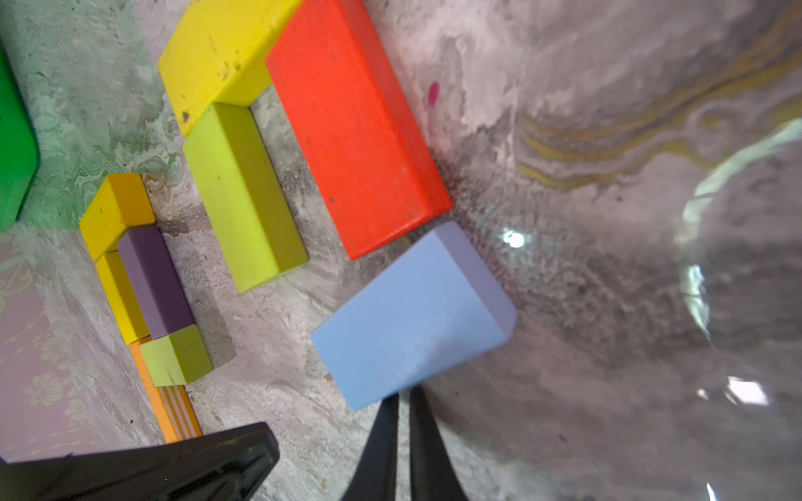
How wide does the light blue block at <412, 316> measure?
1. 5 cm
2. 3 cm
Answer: 2
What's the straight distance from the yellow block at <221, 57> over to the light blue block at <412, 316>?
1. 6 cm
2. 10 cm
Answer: 2
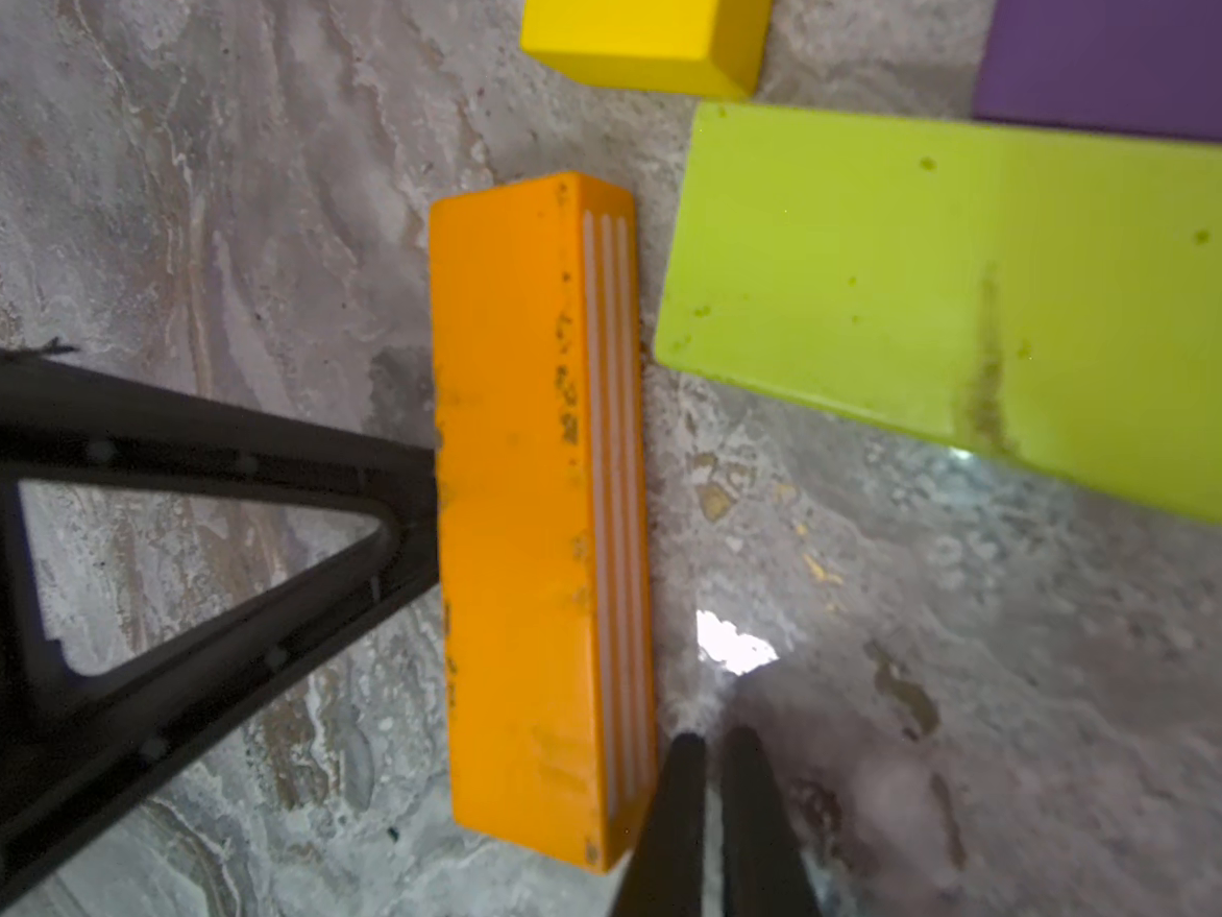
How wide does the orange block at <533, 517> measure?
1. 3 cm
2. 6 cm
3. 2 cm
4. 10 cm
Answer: 1
